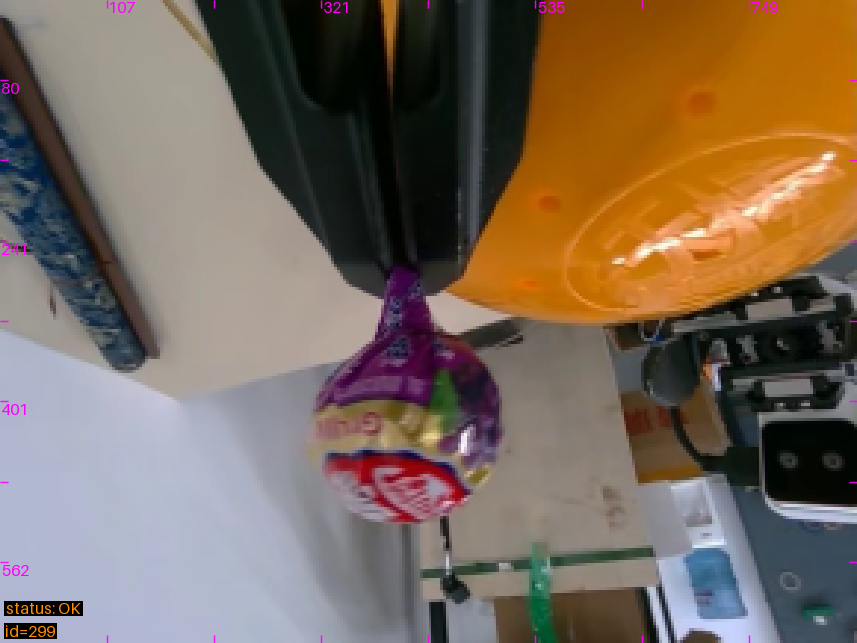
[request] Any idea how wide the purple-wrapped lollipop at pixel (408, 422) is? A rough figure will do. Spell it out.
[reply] Twenty-nine millimetres
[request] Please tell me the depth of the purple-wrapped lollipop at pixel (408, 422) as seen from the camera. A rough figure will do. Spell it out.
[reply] Seventy-four millimetres
